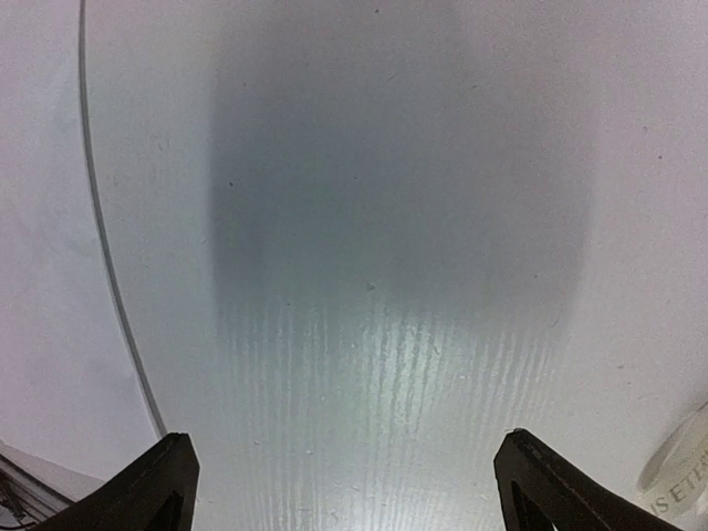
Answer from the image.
farther item, the spot at pixel (x=31, y=144) vs the spot at pixel (x=87, y=456) = spot at pixel (x=87, y=456)
3D distance between the spot at pixel (x=160, y=137) and the spot at pixel (x=93, y=249) (cm) = 6.8
the spot at pixel (x=160, y=137) z distance from camera (cm) = 13.8
the spot at pixel (x=448, y=129) depth (cm) = 12.2
the spot at pixel (x=383, y=154) range from camera (cm) = 12.8
more remote of the spot at pixel (x=573, y=97) and the spot at pixel (x=93, y=249) = spot at pixel (x=93, y=249)
3D dist the spot at pixel (x=383, y=154) to the spot at pixel (x=31, y=144) (cm) = 18.6
